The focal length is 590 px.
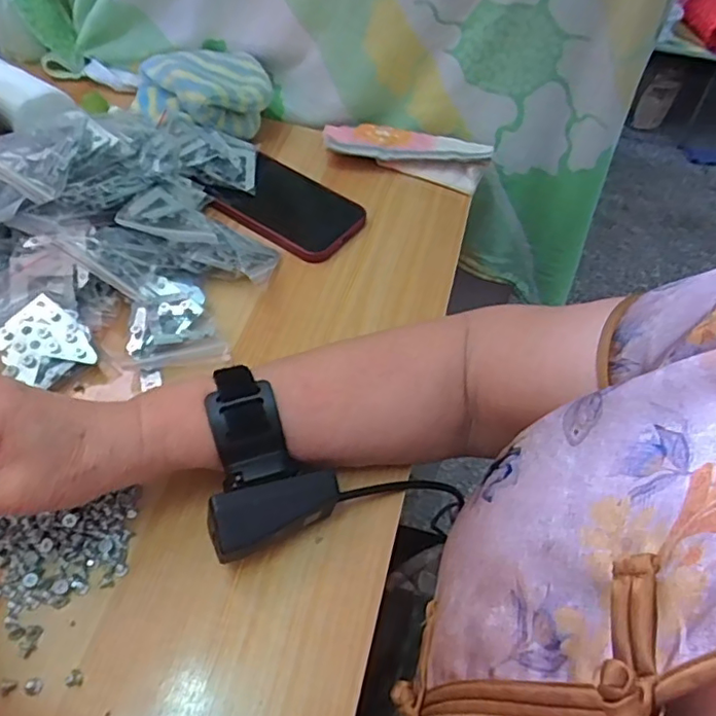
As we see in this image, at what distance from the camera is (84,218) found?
0.425 metres

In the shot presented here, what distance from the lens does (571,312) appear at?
0.324 meters

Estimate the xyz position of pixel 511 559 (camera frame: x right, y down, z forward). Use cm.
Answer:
(5.6, 7.4, 21.7)

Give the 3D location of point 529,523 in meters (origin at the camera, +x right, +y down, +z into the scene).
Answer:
(0.063, 0.061, 0.220)

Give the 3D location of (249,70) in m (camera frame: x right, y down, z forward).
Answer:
(-0.100, -0.264, 0.544)

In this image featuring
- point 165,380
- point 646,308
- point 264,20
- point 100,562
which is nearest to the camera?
point 646,308

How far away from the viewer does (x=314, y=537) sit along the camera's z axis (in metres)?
0.337

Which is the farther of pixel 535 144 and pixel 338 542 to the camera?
pixel 535 144

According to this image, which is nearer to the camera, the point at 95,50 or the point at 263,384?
the point at 263,384

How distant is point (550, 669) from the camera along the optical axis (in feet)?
0.622

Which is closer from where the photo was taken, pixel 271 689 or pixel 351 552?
pixel 271 689

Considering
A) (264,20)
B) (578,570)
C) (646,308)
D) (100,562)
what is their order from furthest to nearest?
(264,20) > (100,562) > (646,308) > (578,570)

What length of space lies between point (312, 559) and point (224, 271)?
0.223m

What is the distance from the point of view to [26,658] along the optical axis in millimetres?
292

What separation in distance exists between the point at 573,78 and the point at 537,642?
47.5 centimetres

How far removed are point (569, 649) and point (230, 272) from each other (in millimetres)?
341

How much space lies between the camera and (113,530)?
0.331 m

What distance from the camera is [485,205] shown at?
61.3 cm

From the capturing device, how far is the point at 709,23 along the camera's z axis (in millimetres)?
1757

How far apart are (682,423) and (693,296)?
0.080 metres

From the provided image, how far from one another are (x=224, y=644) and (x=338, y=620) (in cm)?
6.0

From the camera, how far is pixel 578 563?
0.650 feet

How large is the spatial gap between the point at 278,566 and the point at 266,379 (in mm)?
104
